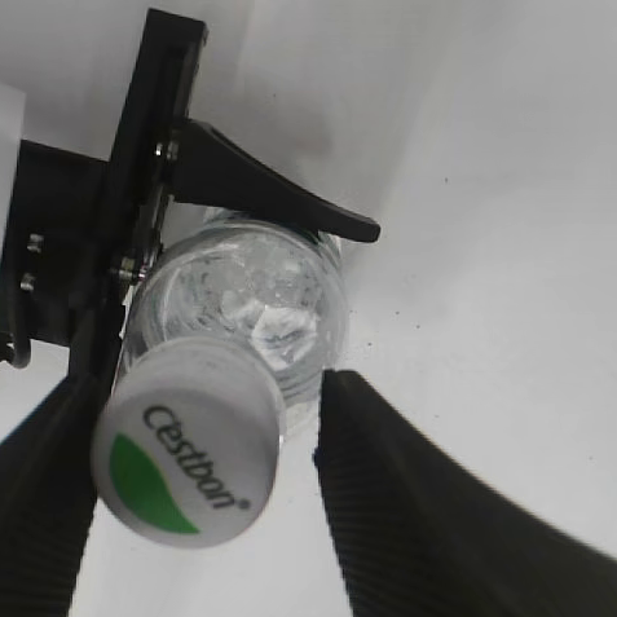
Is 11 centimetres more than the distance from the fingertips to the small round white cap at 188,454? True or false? True
